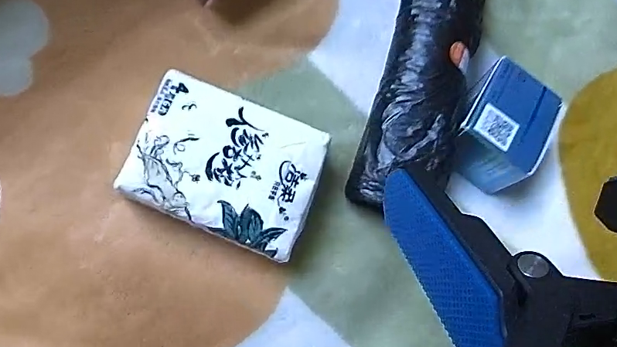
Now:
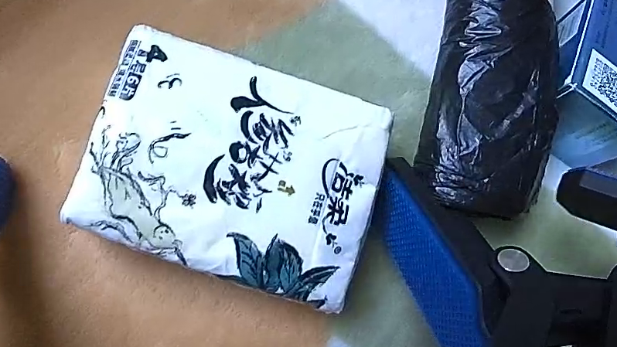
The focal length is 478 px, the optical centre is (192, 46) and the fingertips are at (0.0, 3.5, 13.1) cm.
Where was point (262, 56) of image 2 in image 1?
[250, 94]
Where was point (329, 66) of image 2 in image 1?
[295, 103]
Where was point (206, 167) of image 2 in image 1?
[208, 159]
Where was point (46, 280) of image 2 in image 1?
[95, 230]
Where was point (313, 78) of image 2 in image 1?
[282, 110]
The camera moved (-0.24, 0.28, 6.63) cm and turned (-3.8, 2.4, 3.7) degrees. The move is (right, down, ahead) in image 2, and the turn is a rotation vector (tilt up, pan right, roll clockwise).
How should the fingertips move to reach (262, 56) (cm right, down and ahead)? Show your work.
In image 1: (250, 94)
Lens distortion: small
Corrected for the turn = (250, 94) rotated by (3.8, -2.4, -3.7) degrees = (232, 59)
Disparity in x = 232 − 262 = -30 px
Pixels from centre = 232 − 192 = 40 px
Depth = (focal length × move right − pixels from centre × move ahead) / disparity = (478 × (-0.24) − 40 × 6.63) / (-30) = (-114.72 − 265.2) / (-30) = -379.92 / (-30) = 12.7 cm
Right of the camera = (x − centre x) × depth / focal length = (262 − 192) × 12.7 / 478 = 1.9 cm
Down from the camera = (y − centre y) × depth / focal length = (56 − 46) × 12.7 / 478 = 0.3 cm
Offset = (right, down, depth) − fingertips = (1.9, 0.3, 12.7) − (0.0, 3.5, 13.1) = (1.9, -3.2, -0.4) cm
Between the fingers? no
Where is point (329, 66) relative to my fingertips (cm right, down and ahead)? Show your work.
In image 1: (295, 103)
Lens distortion: small
Corrected for the turn = (295, 103) rotated by (3.8, -2.4, -3.7) degrees = (276, 65)
Disparity in x = 276 − 329 = -53 px
Pixels from centre = 276 − 192 = 84 px
Depth = (focal length × move right − pixels from centre × move ahead) / disparity = (478 × (-0.24) − 84 × 6.63) / (-53) = (-114.72 − 556.92) / (-53) = -671.64 / (-53) = 12.7 cm
Right of the camera ≈ 3.8 cm
Down from the camera ≈ 0.5 cm
Offset = (right, down, depth) − fingertips = (3.8, 0.5, 12.7) − (0.0, 3.5, 13.1) = (3.8, -3.0, -0.4) cm
Between the fingers? no
